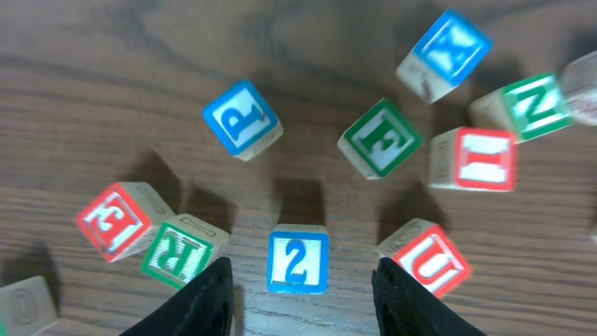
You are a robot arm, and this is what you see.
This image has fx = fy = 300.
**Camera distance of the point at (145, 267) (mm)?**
150 mm

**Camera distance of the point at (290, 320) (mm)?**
177 mm

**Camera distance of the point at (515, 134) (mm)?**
151 mm

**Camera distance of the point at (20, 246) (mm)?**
183 mm

